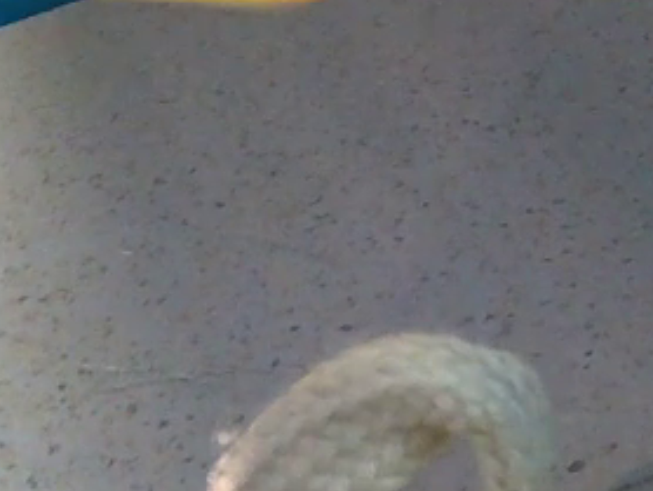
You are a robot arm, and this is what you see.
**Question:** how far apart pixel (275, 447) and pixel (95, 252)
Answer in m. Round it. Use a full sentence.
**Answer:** From pixel (275, 447) to pixel (95, 252) it is 0.33 m.

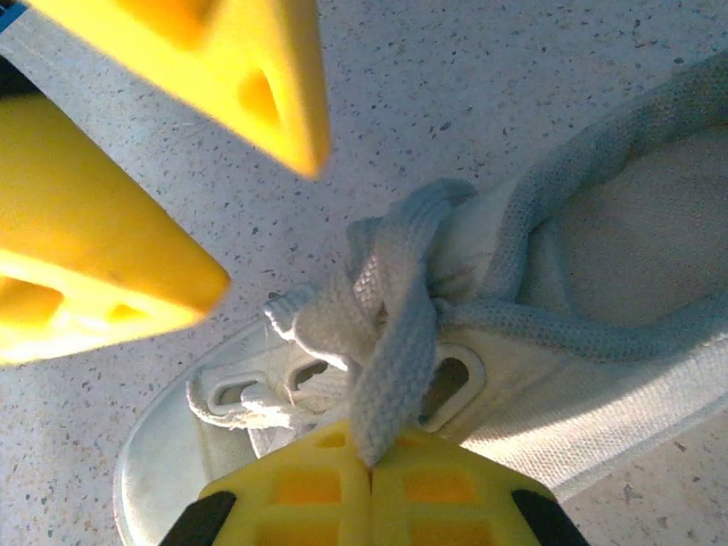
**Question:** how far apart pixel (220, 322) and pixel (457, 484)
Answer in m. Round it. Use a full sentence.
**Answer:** From pixel (220, 322) to pixel (457, 484) it is 0.17 m.

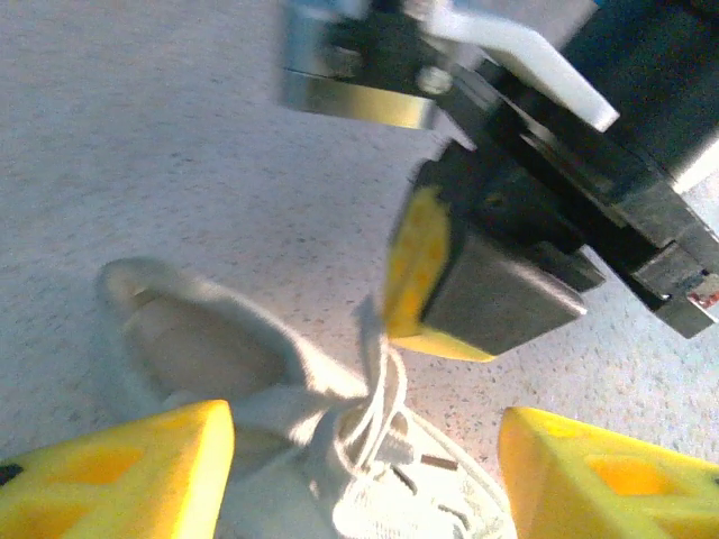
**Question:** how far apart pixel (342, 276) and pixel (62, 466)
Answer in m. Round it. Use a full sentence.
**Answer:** From pixel (342, 276) to pixel (62, 466) it is 0.22 m.

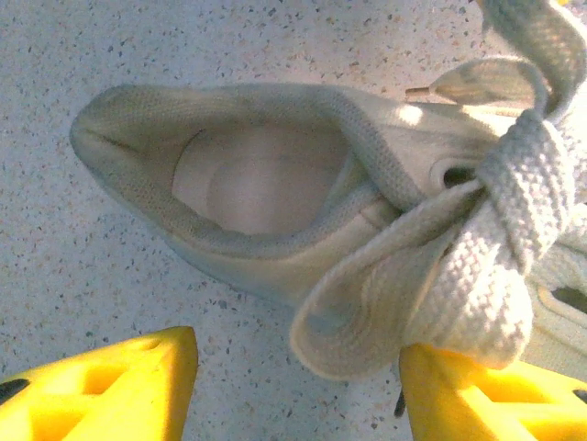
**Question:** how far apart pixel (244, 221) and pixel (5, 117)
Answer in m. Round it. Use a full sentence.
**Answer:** From pixel (244, 221) to pixel (5, 117) it is 0.20 m.

